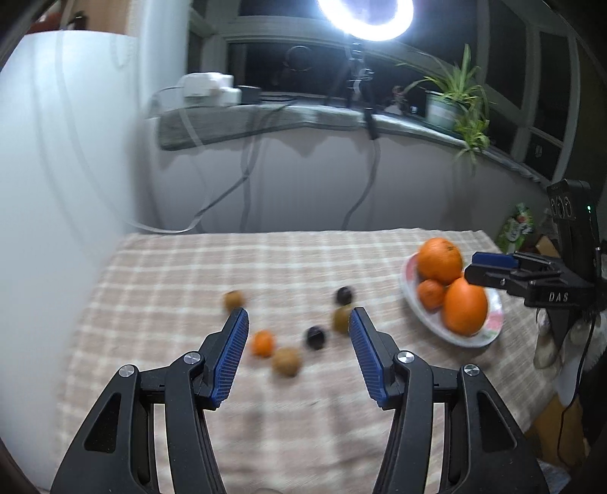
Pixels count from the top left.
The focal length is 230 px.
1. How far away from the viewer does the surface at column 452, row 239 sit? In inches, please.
16.9in
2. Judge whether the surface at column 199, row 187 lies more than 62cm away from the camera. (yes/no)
No
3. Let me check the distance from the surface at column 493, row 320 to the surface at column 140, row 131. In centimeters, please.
71.0cm
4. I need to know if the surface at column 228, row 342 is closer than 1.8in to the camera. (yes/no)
No
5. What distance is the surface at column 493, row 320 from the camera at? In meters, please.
0.233m
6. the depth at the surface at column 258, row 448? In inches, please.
5.8in
